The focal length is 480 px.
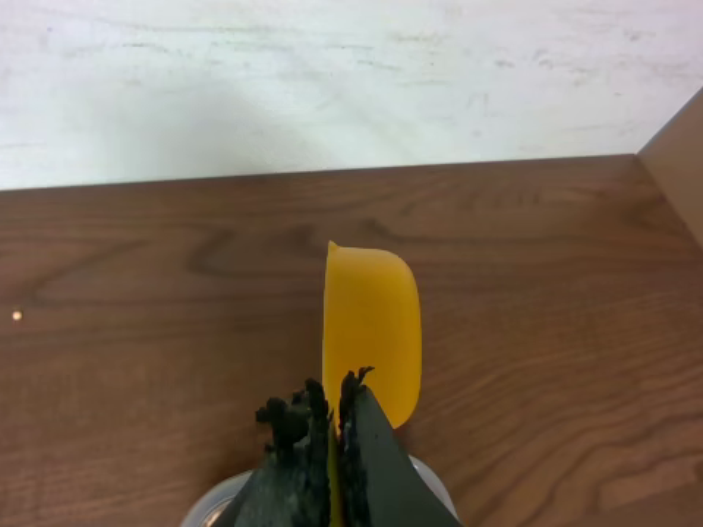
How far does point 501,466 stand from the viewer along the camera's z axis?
1.238ft

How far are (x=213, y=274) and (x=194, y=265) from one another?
0.060 feet

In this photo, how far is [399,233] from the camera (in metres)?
0.475

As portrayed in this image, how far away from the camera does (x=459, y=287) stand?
18.02 inches

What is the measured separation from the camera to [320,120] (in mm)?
434

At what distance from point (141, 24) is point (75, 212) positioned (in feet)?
0.588

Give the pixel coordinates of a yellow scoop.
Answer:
(371, 330)

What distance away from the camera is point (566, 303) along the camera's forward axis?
47.8 cm

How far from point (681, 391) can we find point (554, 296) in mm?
139

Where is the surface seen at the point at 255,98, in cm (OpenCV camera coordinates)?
(-8.1, -13.8, 39.1)

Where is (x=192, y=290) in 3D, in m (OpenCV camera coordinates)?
(-0.133, 0.023, 0.391)

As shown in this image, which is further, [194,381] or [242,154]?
[242,154]

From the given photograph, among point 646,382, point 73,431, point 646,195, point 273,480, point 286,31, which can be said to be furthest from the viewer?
point 646,195

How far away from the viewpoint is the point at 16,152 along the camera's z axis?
36.7 centimetres

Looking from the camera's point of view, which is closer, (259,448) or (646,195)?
(259,448)

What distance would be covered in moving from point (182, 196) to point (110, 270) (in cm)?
9.6

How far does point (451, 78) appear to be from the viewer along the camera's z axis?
1.427ft

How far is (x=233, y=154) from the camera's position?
439 mm
